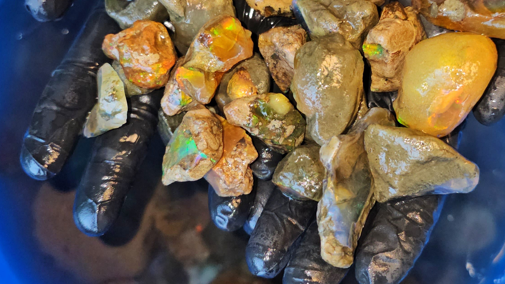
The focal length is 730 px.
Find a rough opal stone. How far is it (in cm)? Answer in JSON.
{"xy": [347, 191], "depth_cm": 27.7}
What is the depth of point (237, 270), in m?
0.338
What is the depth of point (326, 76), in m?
0.279
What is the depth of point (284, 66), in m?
0.307
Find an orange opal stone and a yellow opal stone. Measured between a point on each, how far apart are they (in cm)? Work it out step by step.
Orange opal stone: at (481, 6), depth ≈ 28.7 cm
Yellow opal stone: at (444, 81), depth ≈ 27.7 cm
Difference in the image plane ≈ 3.4 cm
Depth difference = 28.7 - 27.7 = 1.0 cm
Total distance = √(difference in the image plane² + depth difference²) = √(3.4² + 1.0²) = 3.5 cm
